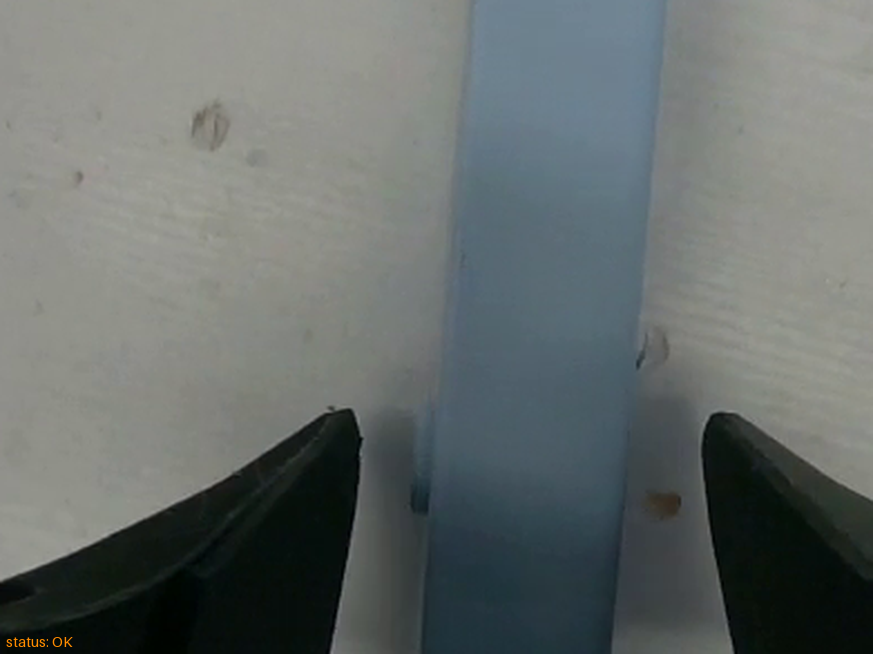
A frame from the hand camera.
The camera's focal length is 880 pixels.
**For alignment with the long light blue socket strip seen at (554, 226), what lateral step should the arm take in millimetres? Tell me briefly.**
4 mm to the right.

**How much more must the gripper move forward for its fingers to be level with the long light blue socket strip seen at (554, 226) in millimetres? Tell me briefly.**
Something like 10 mm.

